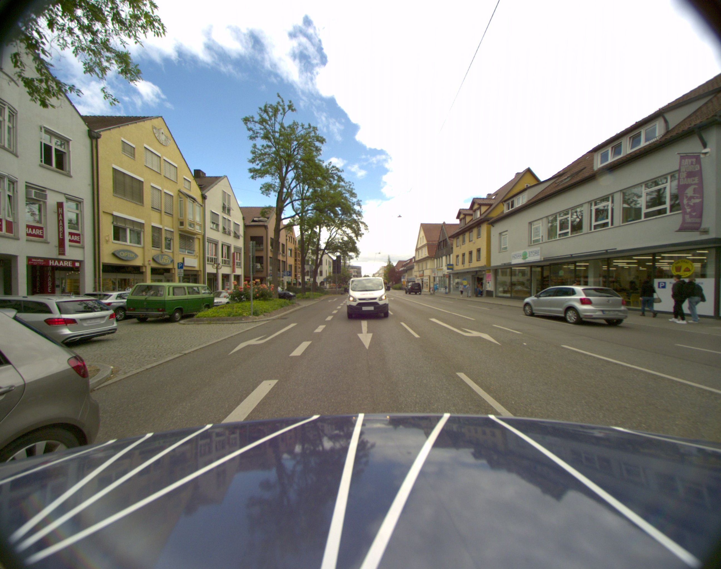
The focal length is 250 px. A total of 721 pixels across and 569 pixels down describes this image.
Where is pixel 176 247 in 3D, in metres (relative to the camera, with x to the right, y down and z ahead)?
(-17.54, -3.74, 23.90)

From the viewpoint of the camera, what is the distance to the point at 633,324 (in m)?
7.61

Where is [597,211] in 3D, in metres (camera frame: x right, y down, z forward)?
(16.89, -5.41, 18.16)

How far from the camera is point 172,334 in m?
9.66

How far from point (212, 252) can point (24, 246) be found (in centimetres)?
1715

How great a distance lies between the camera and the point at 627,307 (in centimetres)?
768

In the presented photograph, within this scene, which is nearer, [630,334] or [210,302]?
[630,334]

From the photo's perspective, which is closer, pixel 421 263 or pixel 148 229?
pixel 148 229

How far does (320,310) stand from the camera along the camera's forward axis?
57.7 feet

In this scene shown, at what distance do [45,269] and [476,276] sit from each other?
38.0 meters

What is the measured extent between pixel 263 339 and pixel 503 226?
82.1 ft

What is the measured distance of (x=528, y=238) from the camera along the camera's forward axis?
835 inches

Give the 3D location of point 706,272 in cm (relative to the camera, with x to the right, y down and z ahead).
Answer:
(1440, -61, 1058)

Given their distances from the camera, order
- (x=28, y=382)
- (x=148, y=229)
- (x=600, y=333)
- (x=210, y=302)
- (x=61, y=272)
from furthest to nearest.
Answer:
(x=148, y=229), (x=61, y=272), (x=210, y=302), (x=600, y=333), (x=28, y=382)

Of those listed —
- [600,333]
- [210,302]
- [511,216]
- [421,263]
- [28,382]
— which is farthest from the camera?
[421,263]

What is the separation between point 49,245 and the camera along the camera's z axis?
14.2 m

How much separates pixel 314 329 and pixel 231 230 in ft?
96.8

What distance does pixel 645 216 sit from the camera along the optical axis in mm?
13110

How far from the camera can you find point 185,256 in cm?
2545

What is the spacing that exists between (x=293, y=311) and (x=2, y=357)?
48.2 feet

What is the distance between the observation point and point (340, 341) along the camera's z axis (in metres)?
7.82

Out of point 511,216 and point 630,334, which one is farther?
point 511,216

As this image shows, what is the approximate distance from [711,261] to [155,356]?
20377mm
